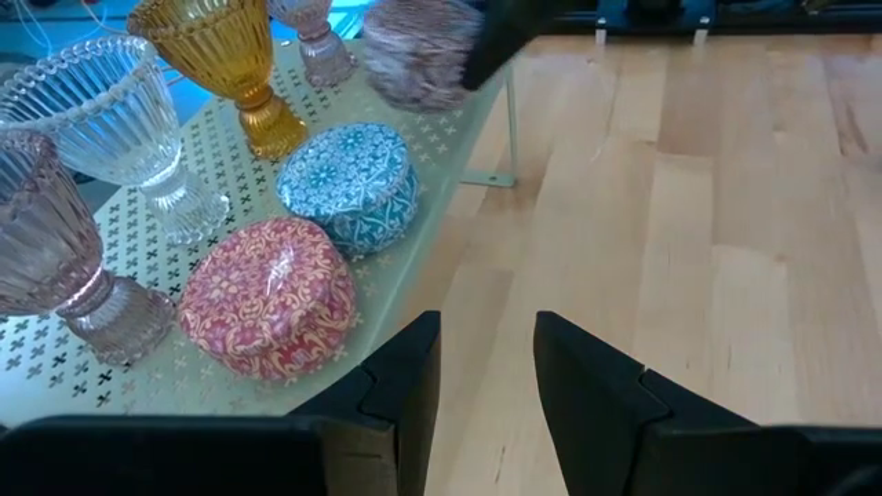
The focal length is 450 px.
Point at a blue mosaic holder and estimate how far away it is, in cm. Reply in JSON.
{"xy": [345, 179], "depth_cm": 19.3}
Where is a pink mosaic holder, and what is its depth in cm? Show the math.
Position in the image: (269, 298)
Opposite edges: (208, 353), (337, 252)
Span in pixels = √((337 − 208)² + (353 − 252)²) = 164 px
Real span ≈ 5.8 cm
Depth = focal length × real span ÷ span in pixels = 450 × 5.8 ÷ 164 = 15.9 cm
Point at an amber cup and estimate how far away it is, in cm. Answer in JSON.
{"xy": [219, 55], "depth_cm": 22.9}
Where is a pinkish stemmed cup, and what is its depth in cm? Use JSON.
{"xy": [55, 226], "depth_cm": 15.3}
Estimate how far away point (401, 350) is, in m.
0.081
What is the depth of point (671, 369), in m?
0.297
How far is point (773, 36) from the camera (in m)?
0.498
